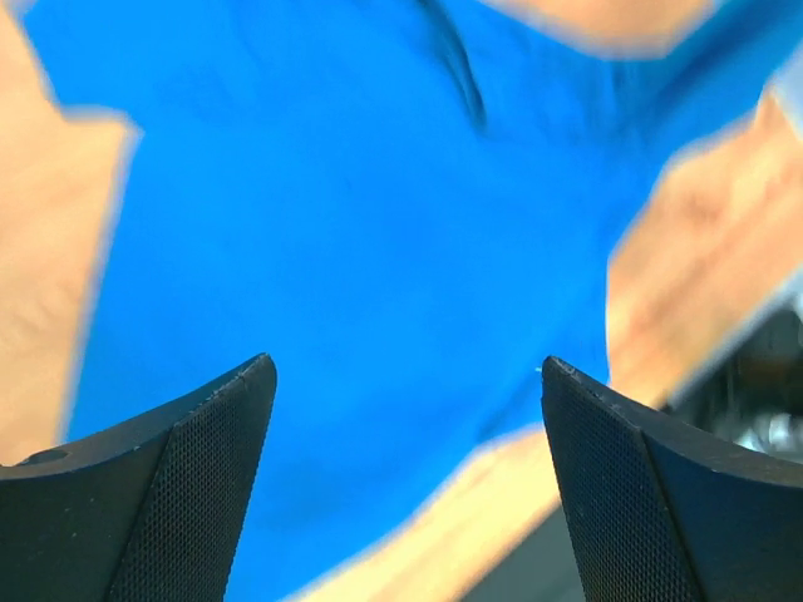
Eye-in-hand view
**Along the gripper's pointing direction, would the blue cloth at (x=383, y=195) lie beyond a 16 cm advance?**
yep

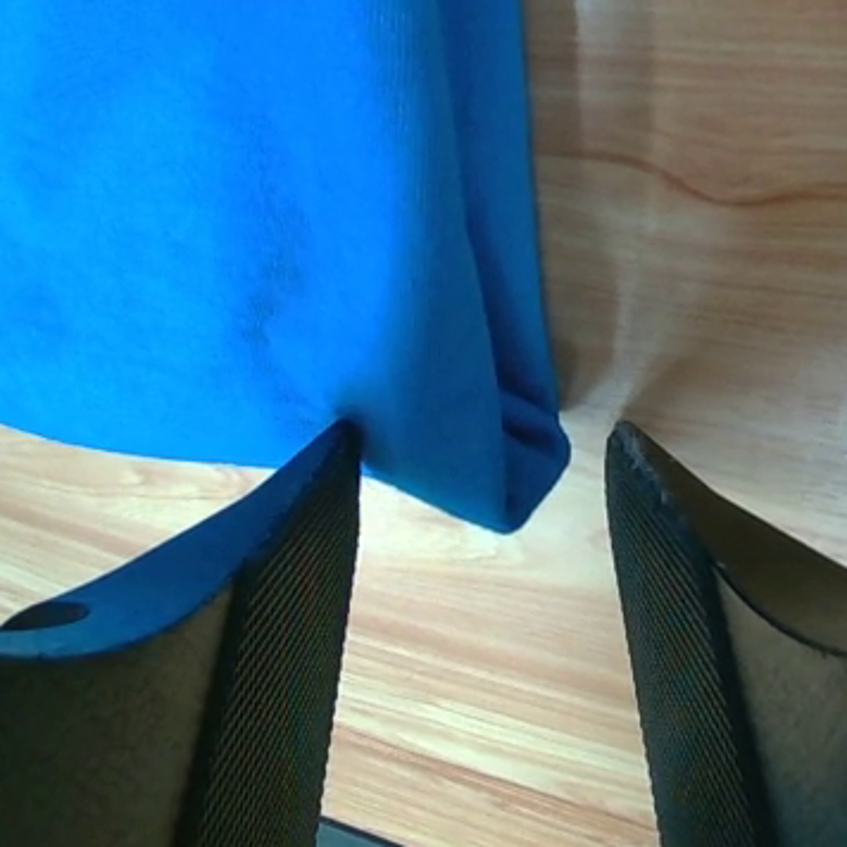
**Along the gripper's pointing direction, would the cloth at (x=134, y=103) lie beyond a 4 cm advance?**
nope

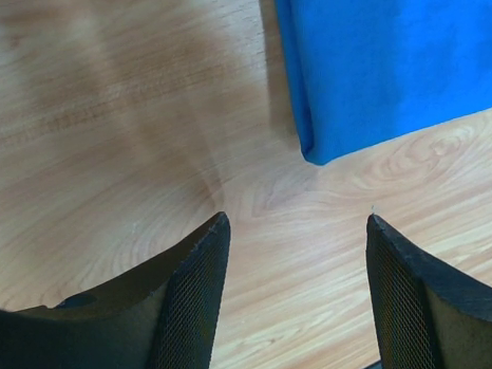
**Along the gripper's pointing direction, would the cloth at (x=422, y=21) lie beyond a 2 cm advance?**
yep

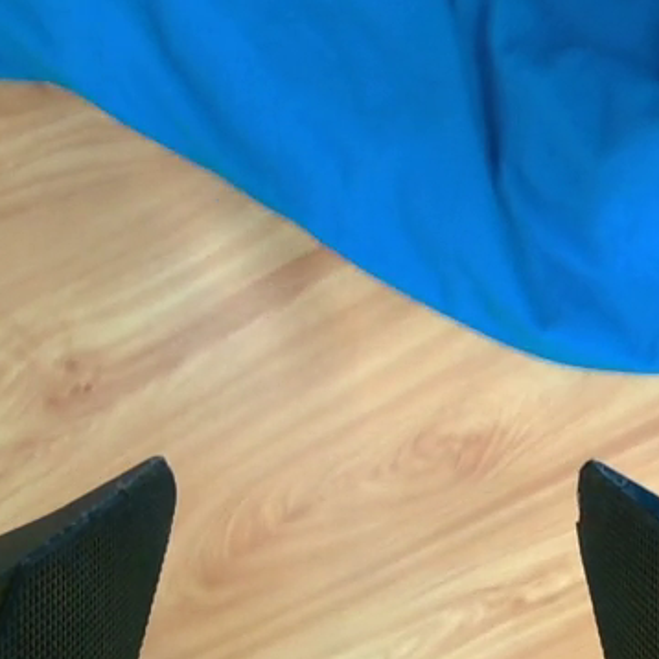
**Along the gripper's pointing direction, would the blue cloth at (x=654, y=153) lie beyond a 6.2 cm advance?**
yep

